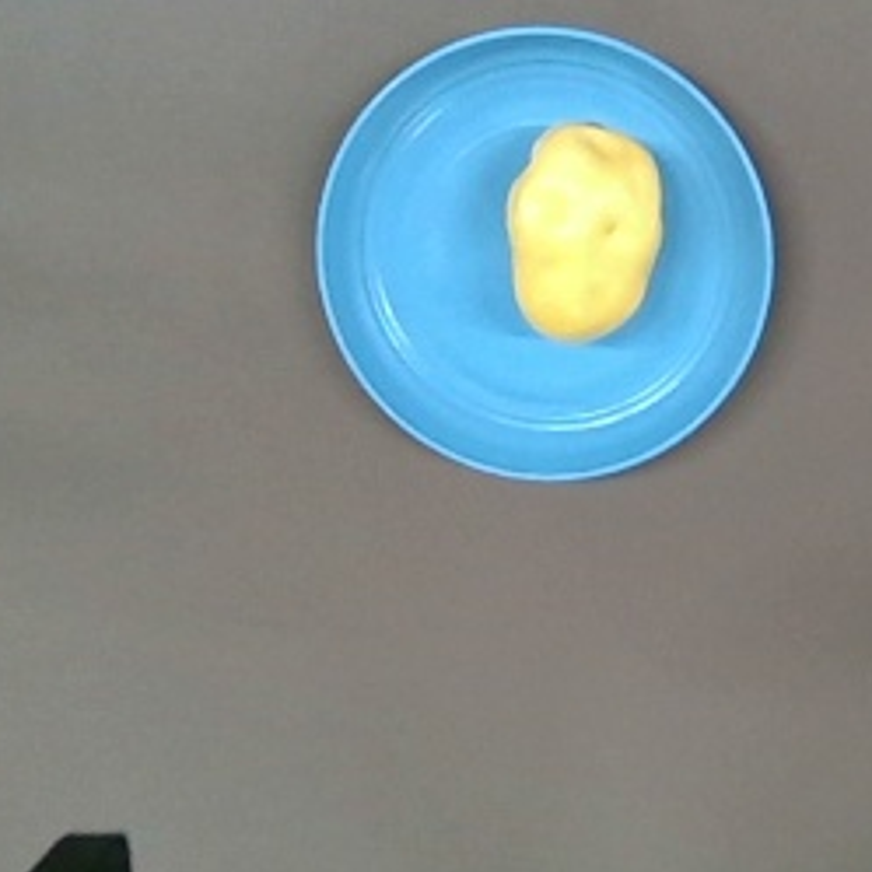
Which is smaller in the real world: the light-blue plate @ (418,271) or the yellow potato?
the yellow potato
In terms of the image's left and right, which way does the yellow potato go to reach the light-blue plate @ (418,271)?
left
